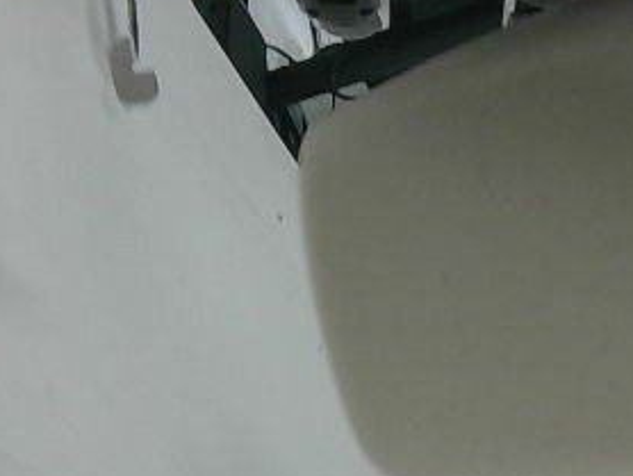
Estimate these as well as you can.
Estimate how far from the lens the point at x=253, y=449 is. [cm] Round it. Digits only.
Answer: 61
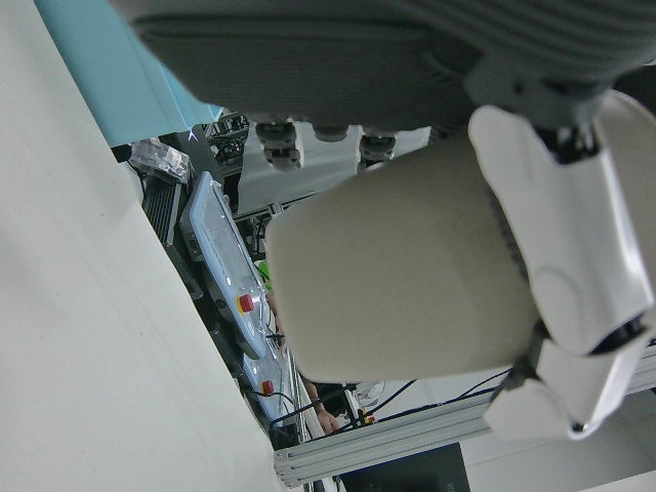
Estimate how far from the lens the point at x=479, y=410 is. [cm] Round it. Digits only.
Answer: 74
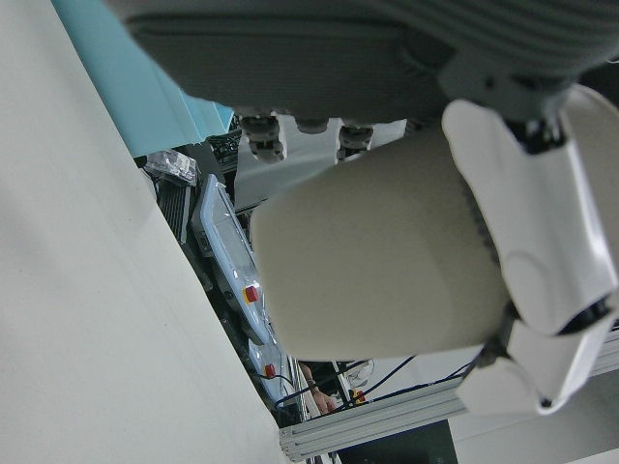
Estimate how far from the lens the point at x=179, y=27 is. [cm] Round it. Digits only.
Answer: 8
